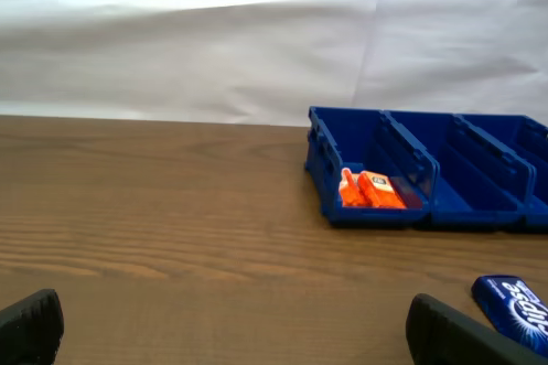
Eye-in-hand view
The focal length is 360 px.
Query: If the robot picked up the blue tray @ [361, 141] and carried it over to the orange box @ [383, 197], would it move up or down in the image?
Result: Down
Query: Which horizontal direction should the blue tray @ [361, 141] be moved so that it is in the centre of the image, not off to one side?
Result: Left
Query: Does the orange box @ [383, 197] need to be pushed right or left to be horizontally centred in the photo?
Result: Left
